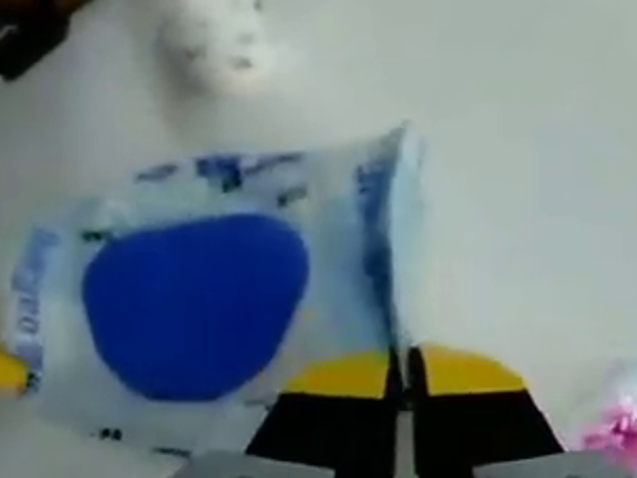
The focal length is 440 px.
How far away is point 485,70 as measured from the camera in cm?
20.1

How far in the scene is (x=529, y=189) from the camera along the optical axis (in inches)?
6.43

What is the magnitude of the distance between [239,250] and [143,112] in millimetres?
147

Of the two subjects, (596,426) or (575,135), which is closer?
(596,426)

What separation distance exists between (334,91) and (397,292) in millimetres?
122

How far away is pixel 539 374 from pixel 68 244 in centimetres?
22.2

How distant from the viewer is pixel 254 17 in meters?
0.213

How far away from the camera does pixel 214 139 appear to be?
0.753 feet

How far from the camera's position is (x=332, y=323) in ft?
0.499

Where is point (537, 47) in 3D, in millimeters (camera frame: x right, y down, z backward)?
(115, -99, -198)

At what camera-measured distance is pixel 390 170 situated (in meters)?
0.172

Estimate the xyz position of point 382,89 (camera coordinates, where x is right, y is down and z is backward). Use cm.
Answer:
(3.2, -7.6, -21.4)

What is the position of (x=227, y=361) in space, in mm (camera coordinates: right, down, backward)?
(-34, 45, -156)

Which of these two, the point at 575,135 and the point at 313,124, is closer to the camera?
the point at 575,135

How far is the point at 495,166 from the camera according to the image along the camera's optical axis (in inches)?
6.80

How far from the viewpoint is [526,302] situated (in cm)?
14.3

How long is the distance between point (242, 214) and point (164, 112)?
11.6cm

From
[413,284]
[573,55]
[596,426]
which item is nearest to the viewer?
[596,426]

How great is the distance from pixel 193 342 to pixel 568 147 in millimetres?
172

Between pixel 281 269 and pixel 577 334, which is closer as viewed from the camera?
pixel 577 334

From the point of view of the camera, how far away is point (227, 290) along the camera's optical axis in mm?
169

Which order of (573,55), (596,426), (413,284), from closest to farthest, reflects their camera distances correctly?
(596,426) < (413,284) < (573,55)

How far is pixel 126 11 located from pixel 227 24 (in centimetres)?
24.5
